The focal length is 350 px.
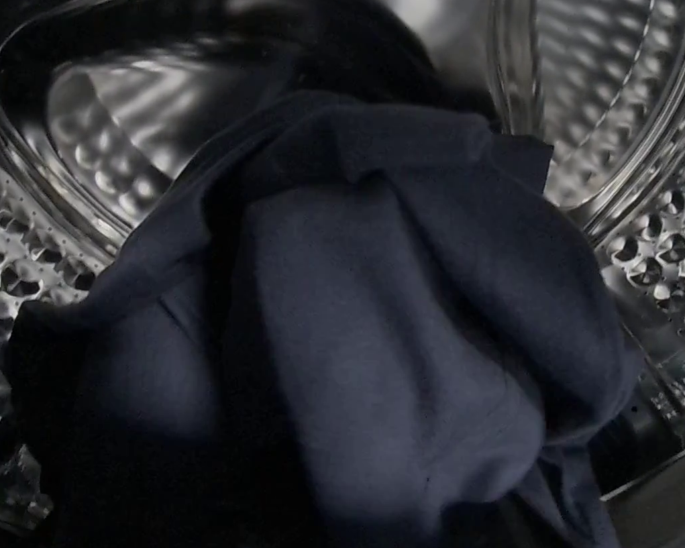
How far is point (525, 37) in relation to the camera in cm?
14.7

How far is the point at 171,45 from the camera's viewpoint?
155 mm

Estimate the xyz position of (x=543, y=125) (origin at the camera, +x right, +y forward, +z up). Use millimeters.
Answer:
(124, 190, 99)

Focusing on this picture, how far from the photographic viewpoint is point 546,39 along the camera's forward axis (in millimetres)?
150

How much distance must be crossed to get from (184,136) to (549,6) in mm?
216

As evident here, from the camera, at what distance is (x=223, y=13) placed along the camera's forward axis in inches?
5.62

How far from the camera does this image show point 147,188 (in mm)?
221

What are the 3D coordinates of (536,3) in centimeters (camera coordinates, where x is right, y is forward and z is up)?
(9.0, 13.3, 14.1)

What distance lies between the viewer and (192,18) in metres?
0.143

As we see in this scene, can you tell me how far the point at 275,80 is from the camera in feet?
0.557

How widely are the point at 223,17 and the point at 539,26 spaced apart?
15.9 centimetres

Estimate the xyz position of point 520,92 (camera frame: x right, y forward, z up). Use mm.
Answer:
(98, 171, 108)

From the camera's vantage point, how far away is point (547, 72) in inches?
6.45

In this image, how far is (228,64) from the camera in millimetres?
165
